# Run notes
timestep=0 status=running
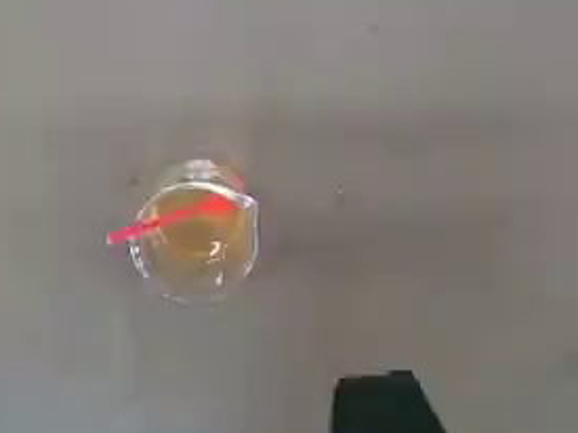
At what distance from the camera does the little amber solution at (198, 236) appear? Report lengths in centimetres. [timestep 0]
55.4 centimetres

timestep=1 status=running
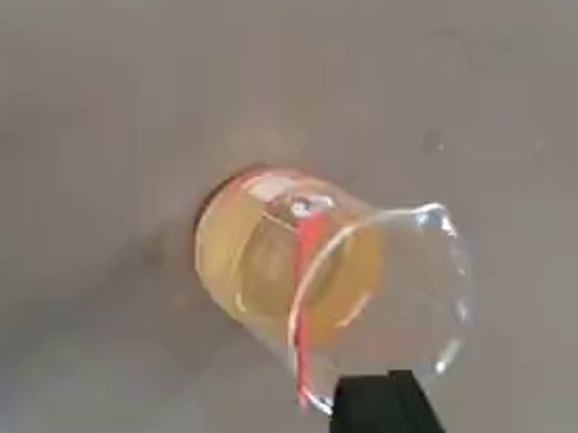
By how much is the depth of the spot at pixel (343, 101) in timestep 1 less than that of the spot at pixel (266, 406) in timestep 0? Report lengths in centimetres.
26.4 centimetres

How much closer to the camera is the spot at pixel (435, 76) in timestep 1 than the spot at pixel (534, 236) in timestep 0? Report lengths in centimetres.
21.3 centimetres

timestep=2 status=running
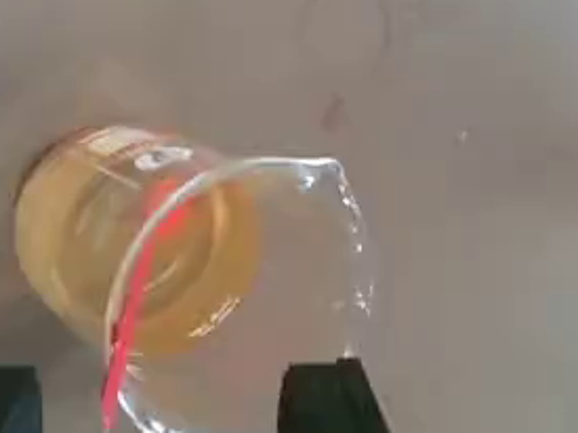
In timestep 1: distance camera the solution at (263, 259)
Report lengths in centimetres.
30.7 centimetres

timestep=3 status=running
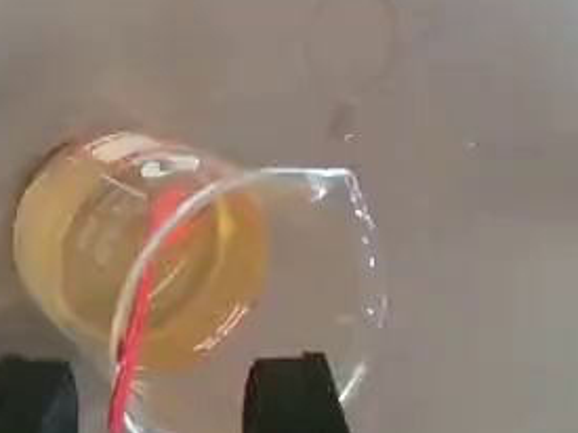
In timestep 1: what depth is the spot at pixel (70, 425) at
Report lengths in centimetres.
35.5 centimetres

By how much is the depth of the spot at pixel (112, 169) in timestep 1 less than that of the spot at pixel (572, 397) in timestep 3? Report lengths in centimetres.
11.3 centimetres

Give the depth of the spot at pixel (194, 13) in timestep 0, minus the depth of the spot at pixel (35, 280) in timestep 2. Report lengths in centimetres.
29.4 centimetres

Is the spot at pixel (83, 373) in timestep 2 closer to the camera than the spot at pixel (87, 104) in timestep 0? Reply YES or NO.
YES

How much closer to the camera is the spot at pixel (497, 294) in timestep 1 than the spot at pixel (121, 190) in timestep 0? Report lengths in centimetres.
13.0 centimetres

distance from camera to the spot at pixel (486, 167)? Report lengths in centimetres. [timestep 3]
36.9 centimetres

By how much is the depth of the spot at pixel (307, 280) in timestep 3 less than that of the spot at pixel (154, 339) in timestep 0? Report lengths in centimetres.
38.0 centimetres

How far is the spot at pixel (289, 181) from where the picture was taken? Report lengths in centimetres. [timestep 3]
20.3 centimetres

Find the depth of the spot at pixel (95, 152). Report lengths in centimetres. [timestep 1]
32.6 centimetres

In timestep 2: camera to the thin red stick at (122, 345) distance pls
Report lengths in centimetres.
18.6 centimetres

